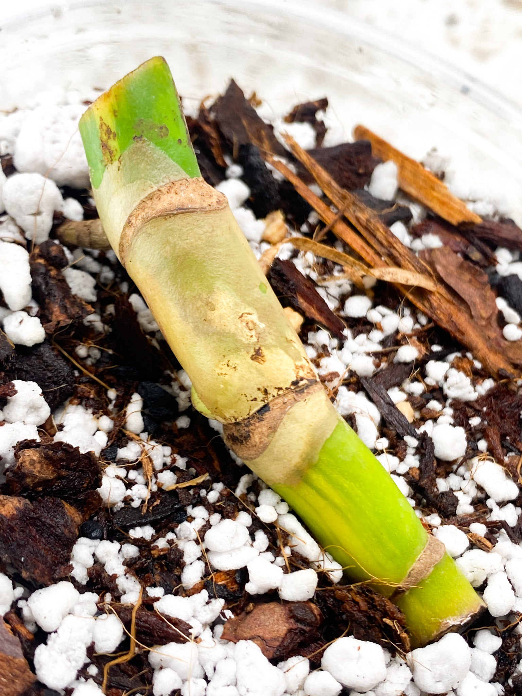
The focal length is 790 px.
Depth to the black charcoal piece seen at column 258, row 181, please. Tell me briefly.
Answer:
Close to 12.9cm.
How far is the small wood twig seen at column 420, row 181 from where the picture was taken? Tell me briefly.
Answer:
Roughly 14.0cm.
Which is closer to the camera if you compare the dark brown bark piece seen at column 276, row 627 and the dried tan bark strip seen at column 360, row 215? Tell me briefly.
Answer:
The dark brown bark piece is nearer the lens.
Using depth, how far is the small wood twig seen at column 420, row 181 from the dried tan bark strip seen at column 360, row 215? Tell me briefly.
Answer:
Just about 1.6cm.
